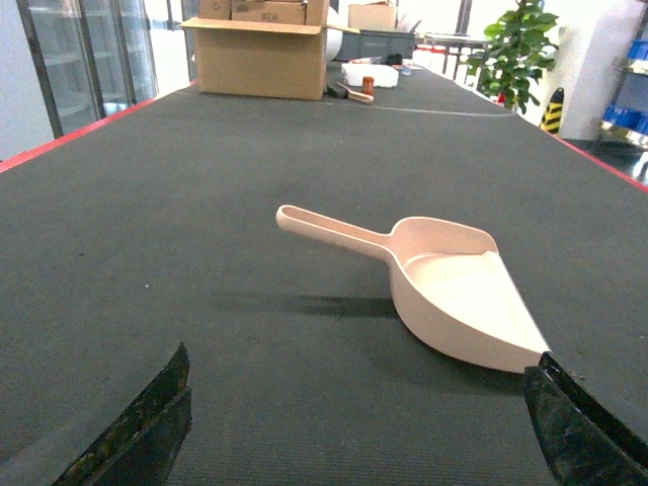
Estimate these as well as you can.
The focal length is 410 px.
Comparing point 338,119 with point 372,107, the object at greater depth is point 372,107.
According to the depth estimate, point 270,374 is 355 millimeters from the camera.
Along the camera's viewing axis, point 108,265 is 488 millimeters out.
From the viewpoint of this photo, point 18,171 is 753 millimeters away.
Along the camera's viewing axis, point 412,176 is 840 millimeters out.
